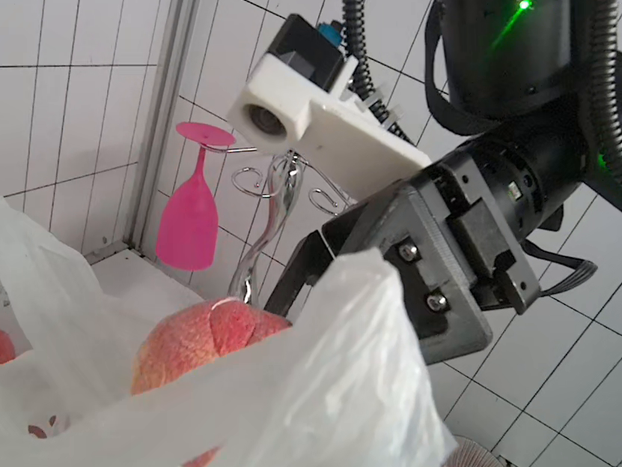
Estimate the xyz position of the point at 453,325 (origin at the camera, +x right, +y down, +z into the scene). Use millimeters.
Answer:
(54, 34, 200)

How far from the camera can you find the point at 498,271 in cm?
21.2

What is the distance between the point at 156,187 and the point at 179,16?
0.881 ft

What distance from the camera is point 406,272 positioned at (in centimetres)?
20.1

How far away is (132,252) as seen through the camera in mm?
893

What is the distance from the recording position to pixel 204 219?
2.139 ft

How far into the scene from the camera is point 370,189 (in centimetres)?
26.1

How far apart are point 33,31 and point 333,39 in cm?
48.9

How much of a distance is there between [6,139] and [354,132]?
53.6 cm

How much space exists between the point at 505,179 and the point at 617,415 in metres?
0.619

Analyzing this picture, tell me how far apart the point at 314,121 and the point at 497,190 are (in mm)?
88

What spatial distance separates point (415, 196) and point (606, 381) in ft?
2.131

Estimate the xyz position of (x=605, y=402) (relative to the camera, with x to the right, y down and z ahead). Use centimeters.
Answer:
(39.2, 21.5, 71.2)

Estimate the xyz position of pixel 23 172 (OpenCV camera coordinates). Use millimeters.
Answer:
(-379, -74, 634)

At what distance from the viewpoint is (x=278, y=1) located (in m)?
0.729

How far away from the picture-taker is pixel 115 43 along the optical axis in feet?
2.277

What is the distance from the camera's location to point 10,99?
0.574 meters

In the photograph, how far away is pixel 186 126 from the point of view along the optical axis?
0.625 metres
